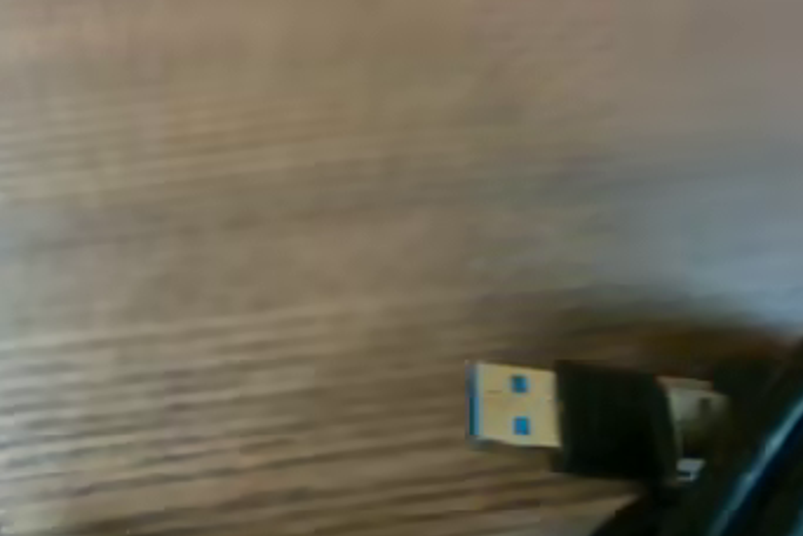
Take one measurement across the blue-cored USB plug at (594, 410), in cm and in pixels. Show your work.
Real size ≈ 1.6 cm
Edge pixels: (588, 472), (599, 367)
Size in pixels = sqrt((599 - 588)^2 + (472 - 367)^2) = 106 px
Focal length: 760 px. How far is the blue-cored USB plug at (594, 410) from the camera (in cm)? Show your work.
Distance = focal length * real size / size in pixels = 760 * 1.6 / 106 = 11.5 cm
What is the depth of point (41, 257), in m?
0.12
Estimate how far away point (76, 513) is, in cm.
11.6
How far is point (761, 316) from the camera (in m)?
0.13
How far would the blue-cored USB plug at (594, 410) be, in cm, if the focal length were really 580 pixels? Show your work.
Distance = focal length * real size / size in pixels = 580 * 1.6 / 106 = 8.8 cm
